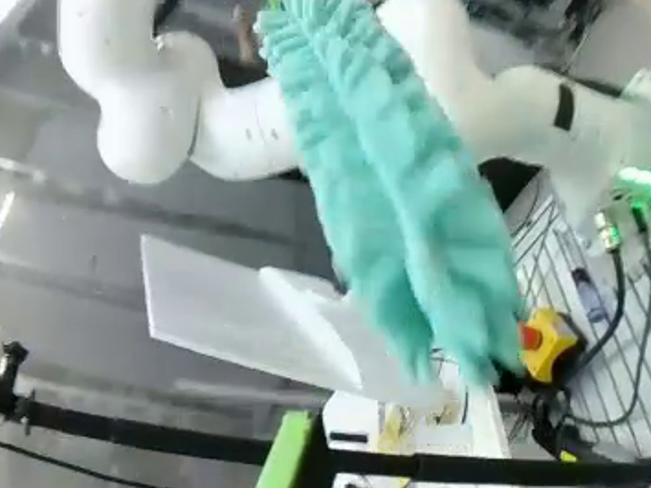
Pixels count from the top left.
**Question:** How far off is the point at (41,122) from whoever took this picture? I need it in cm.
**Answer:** 331.2 centimetres

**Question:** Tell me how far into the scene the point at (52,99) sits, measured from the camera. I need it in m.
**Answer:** 3.437 metres

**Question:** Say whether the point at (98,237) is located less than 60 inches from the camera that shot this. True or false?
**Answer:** false

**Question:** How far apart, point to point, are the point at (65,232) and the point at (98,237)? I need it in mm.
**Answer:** 168 millimetres

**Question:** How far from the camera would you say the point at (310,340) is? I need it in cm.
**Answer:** 83.1 centimetres

